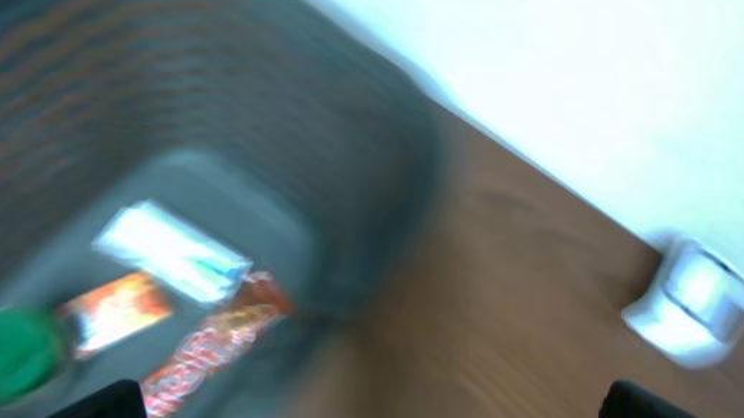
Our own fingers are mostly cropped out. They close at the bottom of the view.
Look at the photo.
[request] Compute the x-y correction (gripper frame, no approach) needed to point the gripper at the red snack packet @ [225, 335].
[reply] 143mm to the left, then 215mm down
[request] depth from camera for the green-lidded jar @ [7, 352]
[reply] about 340mm
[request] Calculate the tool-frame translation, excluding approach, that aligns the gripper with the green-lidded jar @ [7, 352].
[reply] 266mm to the left, then 152mm down
